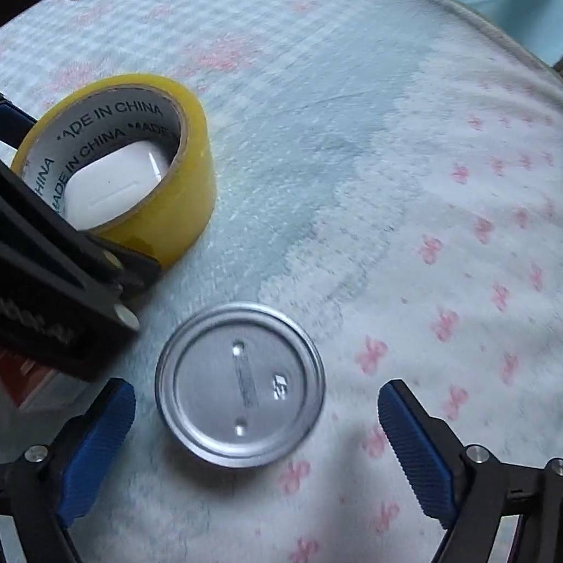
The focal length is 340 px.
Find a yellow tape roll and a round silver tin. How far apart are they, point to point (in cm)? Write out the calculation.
Yellow tape roll: pixel (116, 111), depth ≈ 13.3 cm
Round silver tin: pixel (240, 382), depth ≈ 9.8 cm
Gap across the image ≈ 12.9 cm
Depth gap = 13.3 - 9.8 = 3.5 cm
Straight-line distance = √(gap across the image² + depth gap²) = √(12.9² + 3.5²) = 13.4 cm
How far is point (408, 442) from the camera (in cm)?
8.7
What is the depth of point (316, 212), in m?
0.150
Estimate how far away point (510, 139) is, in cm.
16.9
